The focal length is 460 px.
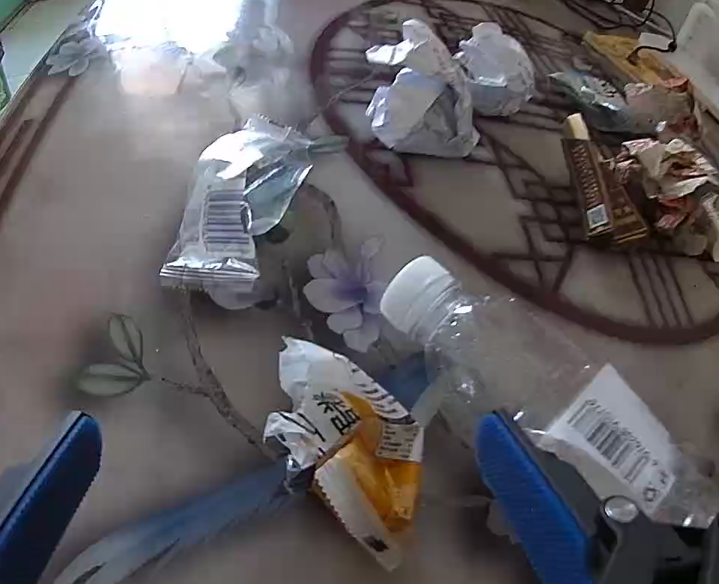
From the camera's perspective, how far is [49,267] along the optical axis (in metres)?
0.193

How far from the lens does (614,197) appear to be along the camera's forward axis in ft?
0.877

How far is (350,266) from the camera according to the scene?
0.223 meters

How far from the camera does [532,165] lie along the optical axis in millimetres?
293

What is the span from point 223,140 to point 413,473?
0.566ft

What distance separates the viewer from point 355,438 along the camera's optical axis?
146 millimetres

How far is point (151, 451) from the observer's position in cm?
16.2

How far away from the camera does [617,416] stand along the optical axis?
0.470ft

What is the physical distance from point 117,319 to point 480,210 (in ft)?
0.663

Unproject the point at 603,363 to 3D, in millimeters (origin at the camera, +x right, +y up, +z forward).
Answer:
(131, -38, 219)

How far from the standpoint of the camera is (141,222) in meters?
0.217

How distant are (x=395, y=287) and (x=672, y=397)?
18.1 cm

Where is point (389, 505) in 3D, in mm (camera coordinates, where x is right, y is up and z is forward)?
(12, -70, 141)

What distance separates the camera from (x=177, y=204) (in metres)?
0.226

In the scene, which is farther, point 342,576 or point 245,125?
point 245,125

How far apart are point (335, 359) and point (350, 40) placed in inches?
11.82

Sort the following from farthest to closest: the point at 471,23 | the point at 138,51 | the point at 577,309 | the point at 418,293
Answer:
the point at 471,23, the point at 138,51, the point at 577,309, the point at 418,293

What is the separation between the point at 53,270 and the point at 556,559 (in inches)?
9.21

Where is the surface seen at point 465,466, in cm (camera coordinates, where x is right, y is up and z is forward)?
(4.6, -7.3, 18.1)

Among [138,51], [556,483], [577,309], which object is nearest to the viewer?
[556,483]

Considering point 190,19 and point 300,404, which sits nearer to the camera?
point 300,404

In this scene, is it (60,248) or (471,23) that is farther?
(471,23)

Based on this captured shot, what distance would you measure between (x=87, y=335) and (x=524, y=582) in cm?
22.1
